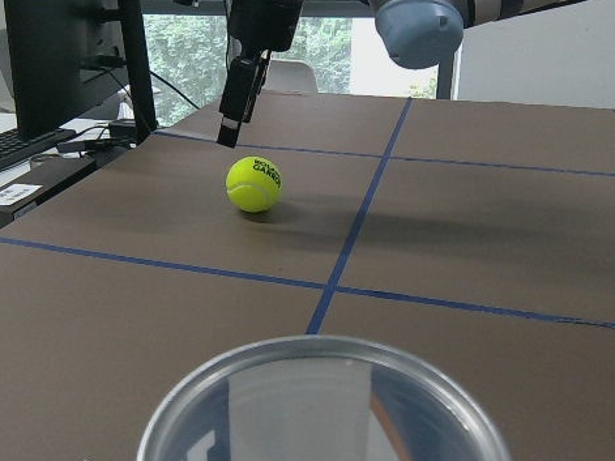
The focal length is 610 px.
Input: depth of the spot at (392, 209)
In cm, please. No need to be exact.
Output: 76
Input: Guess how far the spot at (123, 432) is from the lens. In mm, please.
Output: 420
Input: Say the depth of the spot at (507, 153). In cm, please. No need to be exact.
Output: 95
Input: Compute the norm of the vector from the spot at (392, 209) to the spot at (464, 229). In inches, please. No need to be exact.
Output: 4
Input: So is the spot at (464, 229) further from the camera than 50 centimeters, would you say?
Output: yep
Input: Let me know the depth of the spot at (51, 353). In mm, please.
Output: 497
